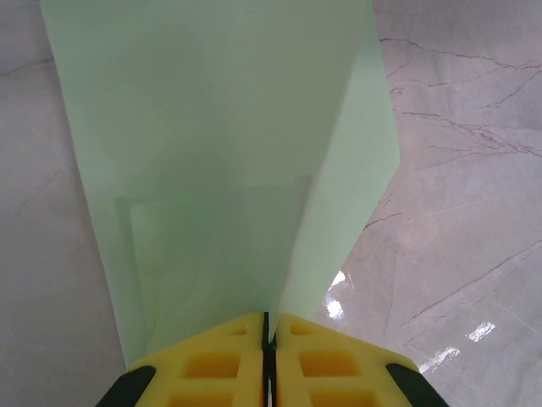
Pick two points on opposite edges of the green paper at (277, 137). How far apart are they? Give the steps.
Physical size: about 9.4 cm
Edge pixels: (83, 182), (391, 111)
Apparent size = sqrt((391 - 83)^2 + (182 - 111)^2) = 316 px
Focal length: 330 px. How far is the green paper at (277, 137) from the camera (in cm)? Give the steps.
Depth = focal length * physical size / apparent size = 330 * 9.4 / 316 = 9.8 cm
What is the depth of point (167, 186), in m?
0.086
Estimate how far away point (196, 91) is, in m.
0.088
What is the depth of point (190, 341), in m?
0.073
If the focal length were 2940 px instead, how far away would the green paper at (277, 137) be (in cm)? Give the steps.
Depth = focal length * physical size / apparent size = 2940 * 9.4 / 316 = 87.5 cm
